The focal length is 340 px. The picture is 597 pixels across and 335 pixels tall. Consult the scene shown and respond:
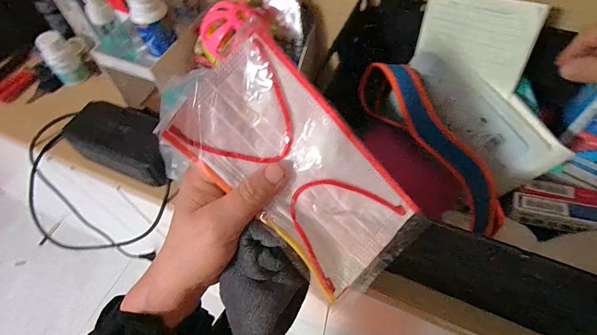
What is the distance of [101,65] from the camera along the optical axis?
0.507 meters

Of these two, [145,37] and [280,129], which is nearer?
[280,129]

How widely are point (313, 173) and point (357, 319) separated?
113.8cm

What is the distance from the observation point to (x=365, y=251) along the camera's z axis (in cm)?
24.6

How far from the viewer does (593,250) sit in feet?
1.174

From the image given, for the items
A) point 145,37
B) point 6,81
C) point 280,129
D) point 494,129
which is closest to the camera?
point 280,129

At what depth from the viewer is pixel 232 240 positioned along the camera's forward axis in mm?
226

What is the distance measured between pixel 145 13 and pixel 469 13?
0.409 metres

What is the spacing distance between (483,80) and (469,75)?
0.016 m

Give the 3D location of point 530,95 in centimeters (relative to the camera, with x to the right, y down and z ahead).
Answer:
(27.3, -8.4, 40.1)

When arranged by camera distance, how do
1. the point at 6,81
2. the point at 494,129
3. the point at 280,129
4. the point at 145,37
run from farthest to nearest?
the point at 6,81 → the point at 145,37 → the point at 494,129 → the point at 280,129

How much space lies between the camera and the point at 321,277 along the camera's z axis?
0.232 metres

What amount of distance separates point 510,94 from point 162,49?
46.5cm

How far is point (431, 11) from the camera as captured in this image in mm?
416

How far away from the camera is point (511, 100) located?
0.386 meters

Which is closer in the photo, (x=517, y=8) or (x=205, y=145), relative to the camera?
(x=205, y=145)

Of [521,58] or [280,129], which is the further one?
[521,58]

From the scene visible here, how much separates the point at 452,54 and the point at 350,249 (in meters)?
0.290

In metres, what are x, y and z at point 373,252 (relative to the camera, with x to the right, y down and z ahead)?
(0.054, 0.061, 0.245)

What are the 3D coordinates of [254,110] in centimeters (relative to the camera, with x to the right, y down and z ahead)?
(-3.0, -3.9, 23.2)

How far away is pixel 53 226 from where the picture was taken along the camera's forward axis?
1.862 ft

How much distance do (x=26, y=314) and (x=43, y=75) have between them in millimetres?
435

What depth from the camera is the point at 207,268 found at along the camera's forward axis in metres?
0.231
